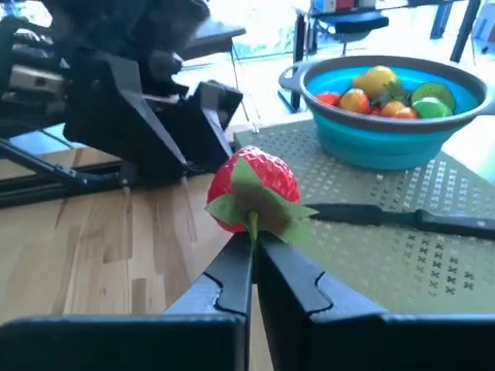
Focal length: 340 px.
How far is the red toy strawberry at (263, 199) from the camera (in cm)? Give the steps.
True span: about 3.2 cm
Opposite edges: (214, 176), (301, 217)
Span in the image = sqrt((301 - 214)^2 + (217 - 176)^2) = 96 px
Depth = focal length * true span / span in the image = 340 * 3.2 / 96 = 11.3 cm
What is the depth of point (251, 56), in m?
3.414
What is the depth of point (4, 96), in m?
0.177
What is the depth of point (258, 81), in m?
3.116
